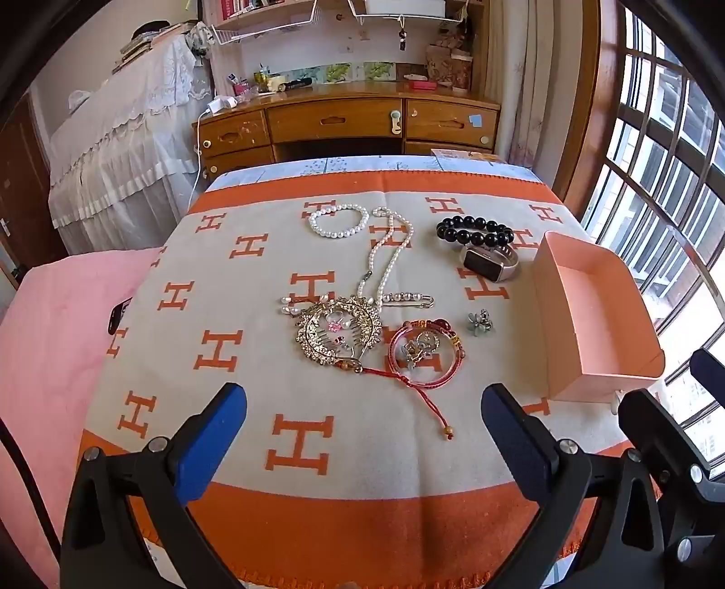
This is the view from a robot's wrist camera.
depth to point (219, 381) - 0.212 metres
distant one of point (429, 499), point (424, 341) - Point (424, 341)
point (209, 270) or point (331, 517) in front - Point (331, 517)
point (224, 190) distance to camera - 0.437 metres
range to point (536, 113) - 0.627 metres
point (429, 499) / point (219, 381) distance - 0.190 metres
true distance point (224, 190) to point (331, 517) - 0.515 metres
